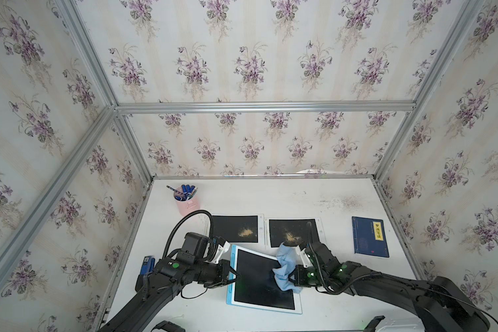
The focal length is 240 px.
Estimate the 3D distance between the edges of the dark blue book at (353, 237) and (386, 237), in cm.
13.8
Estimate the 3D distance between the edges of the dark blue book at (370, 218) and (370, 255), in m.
0.175
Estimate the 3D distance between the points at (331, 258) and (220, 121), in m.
0.728
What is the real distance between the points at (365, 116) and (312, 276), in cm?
72.6
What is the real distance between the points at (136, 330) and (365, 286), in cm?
50.4
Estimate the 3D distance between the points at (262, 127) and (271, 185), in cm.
29.5
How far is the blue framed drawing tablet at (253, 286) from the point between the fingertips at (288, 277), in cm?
21.4
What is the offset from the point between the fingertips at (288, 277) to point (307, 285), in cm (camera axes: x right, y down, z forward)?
5.0, -0.4, -8.9
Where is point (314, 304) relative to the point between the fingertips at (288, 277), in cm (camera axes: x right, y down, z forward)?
9.0, 8.7, -2.0
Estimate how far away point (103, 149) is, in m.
0.922
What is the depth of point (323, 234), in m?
1.020
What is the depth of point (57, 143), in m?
0.711
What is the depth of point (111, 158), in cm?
97.8
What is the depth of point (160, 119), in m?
1.032
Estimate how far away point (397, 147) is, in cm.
111.6
